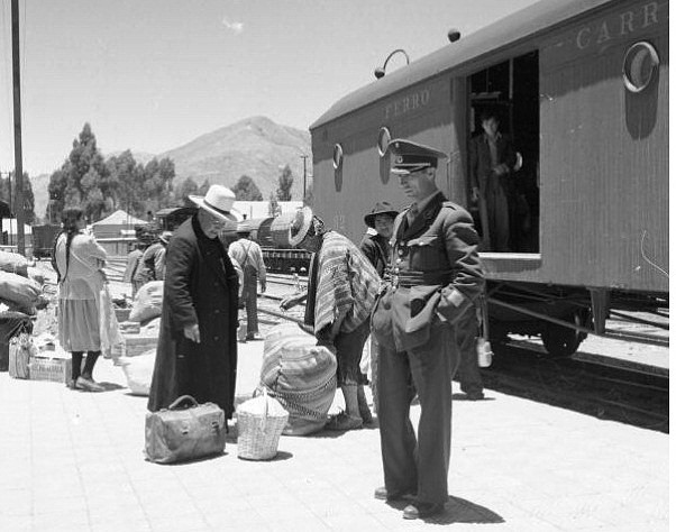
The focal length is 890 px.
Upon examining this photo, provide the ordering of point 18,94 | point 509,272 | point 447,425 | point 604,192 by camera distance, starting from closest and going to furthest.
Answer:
point 447,425 → point 604,192 → point 509,272 → point 18,94

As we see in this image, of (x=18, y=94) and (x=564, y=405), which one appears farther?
(x=18, y=94)

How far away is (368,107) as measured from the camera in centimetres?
1135

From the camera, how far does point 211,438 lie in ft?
19.5

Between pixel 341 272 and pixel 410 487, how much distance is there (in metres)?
2.17

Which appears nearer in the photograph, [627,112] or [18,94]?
[627,112]

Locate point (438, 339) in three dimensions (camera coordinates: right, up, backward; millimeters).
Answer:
(520, -381, -4602)

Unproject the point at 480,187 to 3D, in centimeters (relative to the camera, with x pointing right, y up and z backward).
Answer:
(150, 83, -941)

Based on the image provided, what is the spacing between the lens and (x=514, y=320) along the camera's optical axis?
10547 mm

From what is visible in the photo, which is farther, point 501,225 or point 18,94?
point 18,94

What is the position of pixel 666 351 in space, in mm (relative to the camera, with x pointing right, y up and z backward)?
(4571, -1196, -12367)

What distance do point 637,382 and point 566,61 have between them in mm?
3924

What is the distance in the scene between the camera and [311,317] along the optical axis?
6.89 metres

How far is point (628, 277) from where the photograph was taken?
21.9 ft

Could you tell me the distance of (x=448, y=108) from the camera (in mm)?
9156

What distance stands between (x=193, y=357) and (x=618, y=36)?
4001 millimetres

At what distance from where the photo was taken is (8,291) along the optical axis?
33.7 feet

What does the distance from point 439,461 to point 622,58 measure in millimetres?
3738

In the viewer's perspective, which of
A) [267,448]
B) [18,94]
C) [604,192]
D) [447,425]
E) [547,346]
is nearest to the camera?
[447,425]

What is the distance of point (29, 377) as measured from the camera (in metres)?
9.43

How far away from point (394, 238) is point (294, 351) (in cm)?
202

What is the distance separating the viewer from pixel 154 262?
12.9 metres

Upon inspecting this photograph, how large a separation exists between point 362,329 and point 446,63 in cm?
360
